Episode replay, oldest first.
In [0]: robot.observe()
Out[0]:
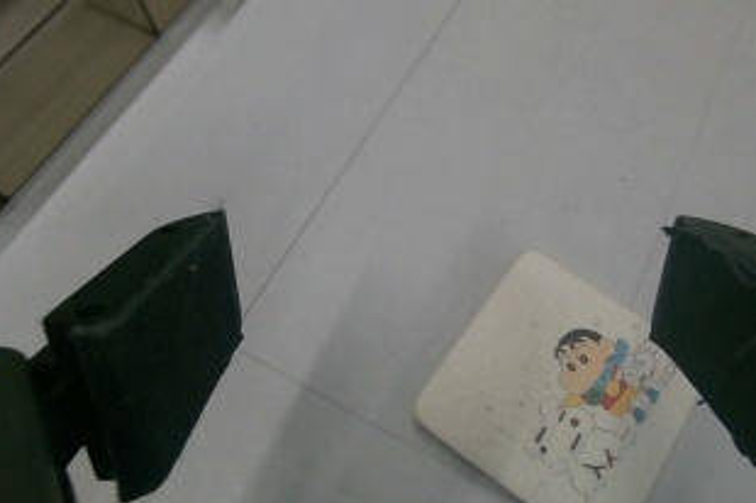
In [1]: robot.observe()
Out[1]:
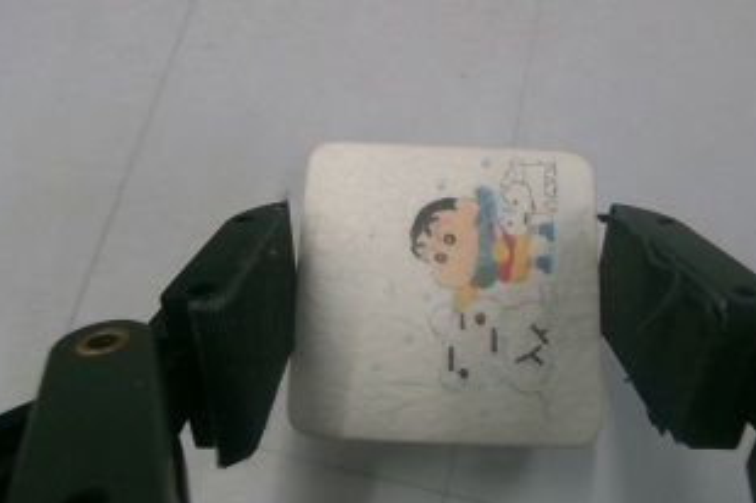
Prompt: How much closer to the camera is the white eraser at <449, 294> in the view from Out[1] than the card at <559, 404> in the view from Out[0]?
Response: 1.6 inches.

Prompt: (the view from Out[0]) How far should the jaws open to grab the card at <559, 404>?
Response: 2.3 inches.

